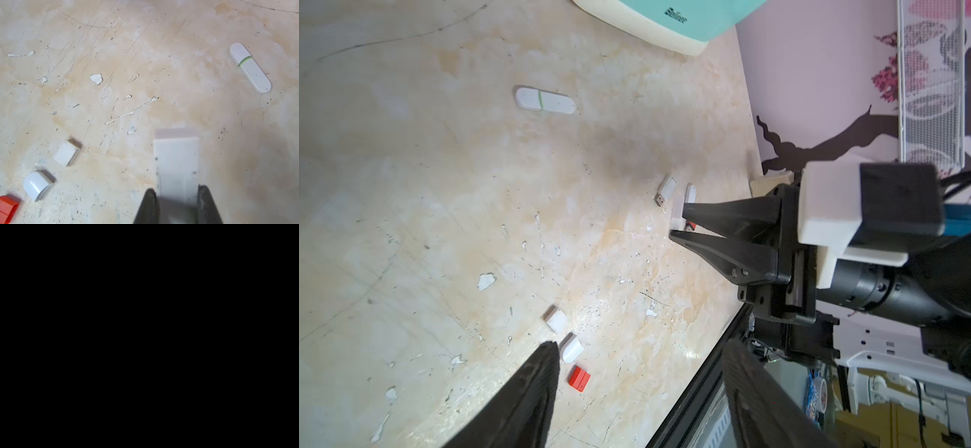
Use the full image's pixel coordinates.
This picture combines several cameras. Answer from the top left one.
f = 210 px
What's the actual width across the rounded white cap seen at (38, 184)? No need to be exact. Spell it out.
two centimetres
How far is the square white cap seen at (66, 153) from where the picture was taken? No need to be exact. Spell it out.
nineteen centimetres
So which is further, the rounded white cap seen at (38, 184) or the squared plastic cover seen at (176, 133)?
the rounded white cap
